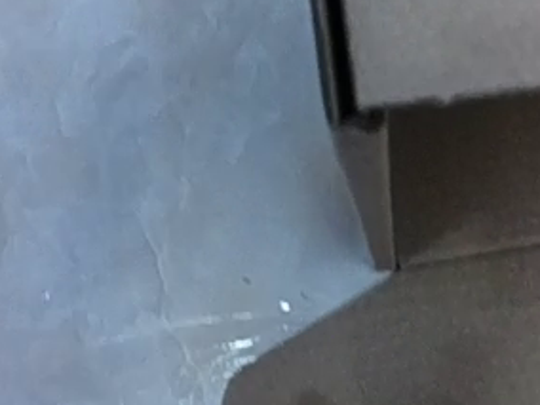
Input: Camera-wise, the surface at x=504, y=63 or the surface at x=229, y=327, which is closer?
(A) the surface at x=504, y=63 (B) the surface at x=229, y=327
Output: (A)
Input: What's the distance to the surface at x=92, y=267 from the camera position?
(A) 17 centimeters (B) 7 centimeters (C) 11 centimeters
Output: (A)
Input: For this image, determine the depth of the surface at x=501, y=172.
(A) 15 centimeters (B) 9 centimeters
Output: (A)
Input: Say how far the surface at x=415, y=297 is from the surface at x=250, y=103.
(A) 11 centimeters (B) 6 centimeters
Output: (B)
